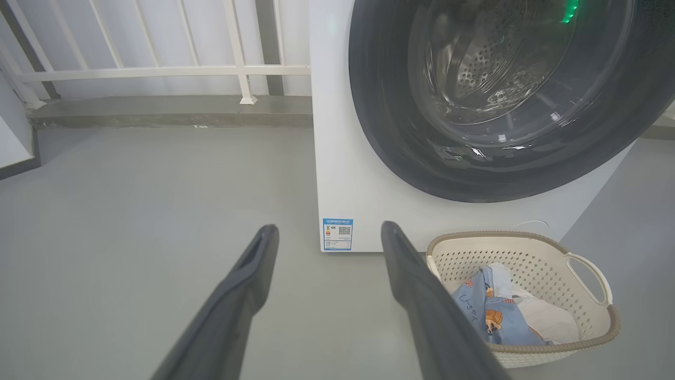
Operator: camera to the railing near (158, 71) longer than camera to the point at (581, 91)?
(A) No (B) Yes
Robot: B
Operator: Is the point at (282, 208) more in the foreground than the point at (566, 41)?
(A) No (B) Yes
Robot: A
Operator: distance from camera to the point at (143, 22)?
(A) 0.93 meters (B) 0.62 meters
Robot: A
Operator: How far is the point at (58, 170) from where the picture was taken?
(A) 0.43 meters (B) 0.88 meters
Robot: B
